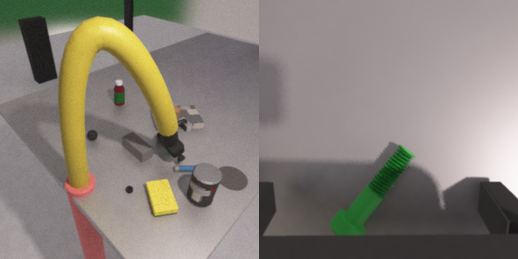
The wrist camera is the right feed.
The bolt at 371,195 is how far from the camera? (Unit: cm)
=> 11.3
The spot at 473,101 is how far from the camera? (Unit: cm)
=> 12.2
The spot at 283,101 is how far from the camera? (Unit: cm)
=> 12.9
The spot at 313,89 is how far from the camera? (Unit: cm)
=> 12.8
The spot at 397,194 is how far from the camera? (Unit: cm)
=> 12.2
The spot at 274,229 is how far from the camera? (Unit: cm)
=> 12.6
